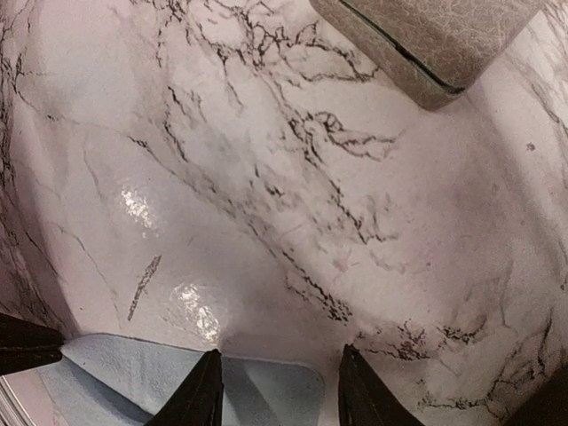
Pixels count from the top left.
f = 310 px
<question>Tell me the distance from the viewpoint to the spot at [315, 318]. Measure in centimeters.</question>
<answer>About 9.6 centimeters.</answer>
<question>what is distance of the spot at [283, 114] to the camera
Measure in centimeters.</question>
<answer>Somewhere near 9.8 centimeters.</answer>
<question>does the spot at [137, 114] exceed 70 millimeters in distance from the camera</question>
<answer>yes</answer>
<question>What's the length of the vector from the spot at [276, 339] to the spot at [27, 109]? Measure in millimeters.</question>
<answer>Just about 148 millimeters.</answer>
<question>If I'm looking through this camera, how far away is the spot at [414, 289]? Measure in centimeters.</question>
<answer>9.4 centimeters, roughly.</answer>
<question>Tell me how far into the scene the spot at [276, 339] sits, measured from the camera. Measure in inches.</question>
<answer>It's about 3.8 inches away.</answer>
